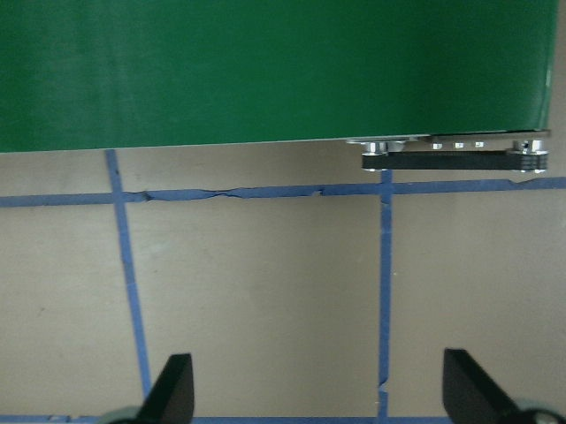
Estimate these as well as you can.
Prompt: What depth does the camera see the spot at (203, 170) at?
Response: The spot at (203, 170) sits about 14.2 inches away.

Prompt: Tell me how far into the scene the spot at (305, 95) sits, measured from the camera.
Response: Approximately 10.8 inches.

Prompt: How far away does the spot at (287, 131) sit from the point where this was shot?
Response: The depth is 10.9 inches.

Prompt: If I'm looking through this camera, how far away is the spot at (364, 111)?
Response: 10.8 inches.

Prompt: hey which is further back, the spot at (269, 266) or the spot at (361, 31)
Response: The spot at (269, 266) is farther.

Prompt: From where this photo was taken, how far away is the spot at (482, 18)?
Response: 10.2 inches or so.

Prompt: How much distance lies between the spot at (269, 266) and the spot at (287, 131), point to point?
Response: Straight line: 5.8 inches.

